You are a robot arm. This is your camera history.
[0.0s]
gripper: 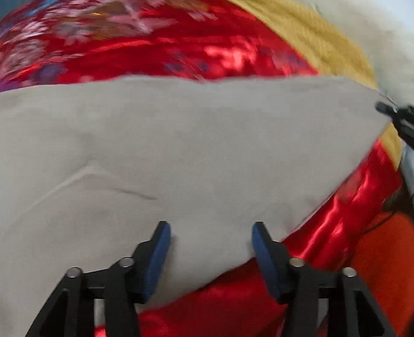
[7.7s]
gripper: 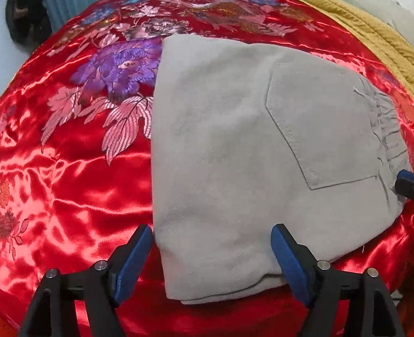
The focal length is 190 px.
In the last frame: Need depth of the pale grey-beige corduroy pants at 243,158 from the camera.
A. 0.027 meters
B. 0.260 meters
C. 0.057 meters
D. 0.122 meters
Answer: D.
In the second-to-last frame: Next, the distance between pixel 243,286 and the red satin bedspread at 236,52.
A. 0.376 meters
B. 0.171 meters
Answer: A.
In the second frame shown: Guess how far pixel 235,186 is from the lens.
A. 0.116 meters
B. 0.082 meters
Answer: A.
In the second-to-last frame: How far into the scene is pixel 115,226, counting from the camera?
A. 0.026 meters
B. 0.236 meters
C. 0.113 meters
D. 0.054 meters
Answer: C.
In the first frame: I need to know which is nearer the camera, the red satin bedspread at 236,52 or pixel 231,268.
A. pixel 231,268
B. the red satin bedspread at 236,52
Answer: A.
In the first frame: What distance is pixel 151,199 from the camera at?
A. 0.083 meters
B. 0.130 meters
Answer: B.
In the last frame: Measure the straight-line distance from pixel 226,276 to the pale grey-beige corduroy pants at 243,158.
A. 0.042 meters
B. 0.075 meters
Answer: B.
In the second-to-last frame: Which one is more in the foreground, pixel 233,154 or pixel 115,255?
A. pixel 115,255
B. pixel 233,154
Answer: A.
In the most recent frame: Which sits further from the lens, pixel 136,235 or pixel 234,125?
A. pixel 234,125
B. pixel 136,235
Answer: A.
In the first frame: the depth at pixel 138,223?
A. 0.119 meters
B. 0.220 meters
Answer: A.
